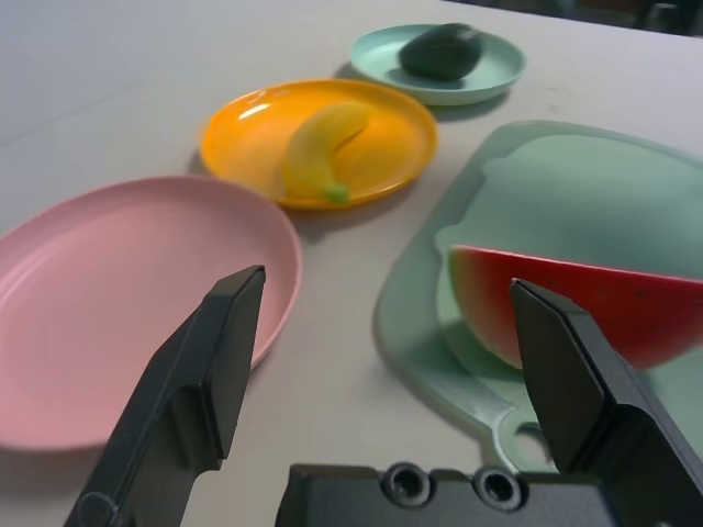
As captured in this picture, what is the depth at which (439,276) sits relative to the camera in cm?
26.4

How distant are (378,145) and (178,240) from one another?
0.612 feet

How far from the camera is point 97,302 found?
0.827 feet

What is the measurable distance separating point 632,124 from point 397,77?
238 mm

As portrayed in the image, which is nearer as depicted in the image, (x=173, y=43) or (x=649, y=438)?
(x=649, y=438)

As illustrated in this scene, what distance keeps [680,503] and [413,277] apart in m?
0.199

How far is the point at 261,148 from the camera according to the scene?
14.76 inches

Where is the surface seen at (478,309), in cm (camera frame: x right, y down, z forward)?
(5.7, 1.9, 19.4)

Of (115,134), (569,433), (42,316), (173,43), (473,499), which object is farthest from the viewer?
(173,43)

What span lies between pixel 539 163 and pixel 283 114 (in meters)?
0.235

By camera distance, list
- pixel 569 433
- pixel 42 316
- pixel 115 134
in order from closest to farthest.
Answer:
1. pixel 569 433
2. pixel 42 316
3. pixel 115 134

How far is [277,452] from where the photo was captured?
0.631ft

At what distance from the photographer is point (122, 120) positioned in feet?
1.375

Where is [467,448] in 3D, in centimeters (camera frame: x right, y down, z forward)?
(5.1, 8.1, 19.1)

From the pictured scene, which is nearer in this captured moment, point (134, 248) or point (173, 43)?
point (134, 248)

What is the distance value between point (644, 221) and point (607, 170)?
6.6 centimetres

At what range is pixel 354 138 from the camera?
0.384 meters

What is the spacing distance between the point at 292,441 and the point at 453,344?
0.094 metres

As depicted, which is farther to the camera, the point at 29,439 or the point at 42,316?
the point at 42,316

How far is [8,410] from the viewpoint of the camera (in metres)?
0.200

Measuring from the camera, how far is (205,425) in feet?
0.277

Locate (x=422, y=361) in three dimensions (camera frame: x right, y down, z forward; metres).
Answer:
(0.036, 0.049, 0.222)

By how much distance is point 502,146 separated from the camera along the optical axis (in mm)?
379
